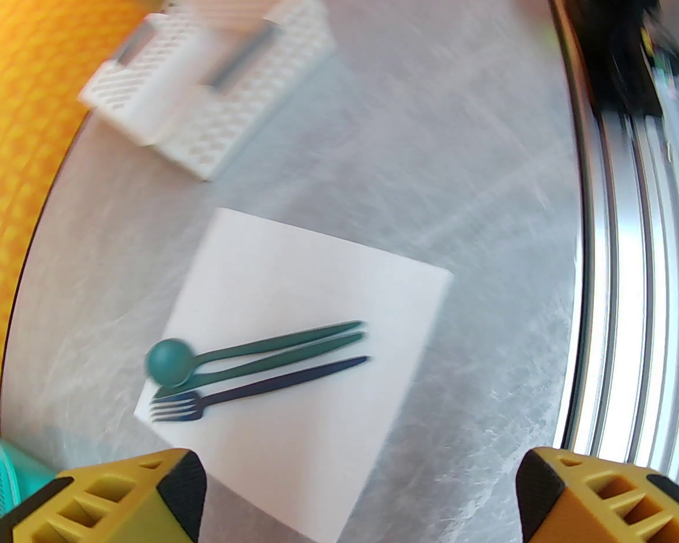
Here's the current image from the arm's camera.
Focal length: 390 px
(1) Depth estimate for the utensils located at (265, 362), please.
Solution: Around 26.3 cm
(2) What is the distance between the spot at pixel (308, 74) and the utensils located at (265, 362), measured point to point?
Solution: Around 27.1 cm
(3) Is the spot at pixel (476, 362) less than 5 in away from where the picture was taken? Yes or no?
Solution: No
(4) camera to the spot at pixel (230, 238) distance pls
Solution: Around 31.0 cm
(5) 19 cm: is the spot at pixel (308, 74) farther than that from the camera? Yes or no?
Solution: Yes
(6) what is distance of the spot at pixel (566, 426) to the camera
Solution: Around 18.6 cm
